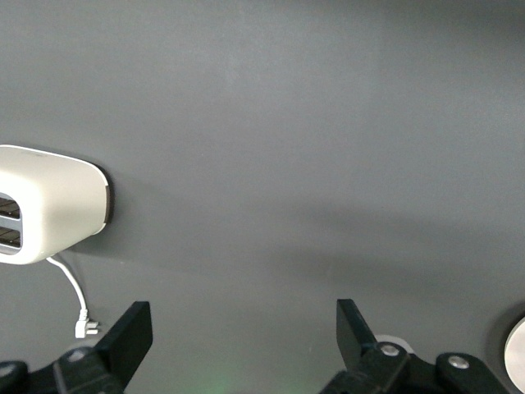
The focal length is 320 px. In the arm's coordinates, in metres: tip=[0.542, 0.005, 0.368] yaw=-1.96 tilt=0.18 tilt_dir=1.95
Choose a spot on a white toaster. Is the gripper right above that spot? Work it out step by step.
White toaster: at (50, 215)
Spot straight below the gripper: (287, 190)
Offset right in the image ≈ -0.314 m
Offset up in the image ≈ -0.010 m
Image right, in the arm's axes = (cos(yaw), sin(yaw)) = (cos(-1.96), sin(-1.96)) = (-0.379, -0.925)
Image up, in the arm's axes = (-sin(yaw), cos(yaw)) = (0.925, -0.379)
Move = offset right × image right + offset up × image up = -0.314 × (-0.379, -0.925) + (-0.010) × (0.925, -0.379) = (0.110, 0.294) m
Target = tip + move = (0.542, 0.005) + (0.110, 0.294) = (0.652, 0.299) m
Length of the move = √(0.110² + 0.294²) = 0.314 m
Lined up (within 0.02 m)? 0.314 ≥ 0.02, so no
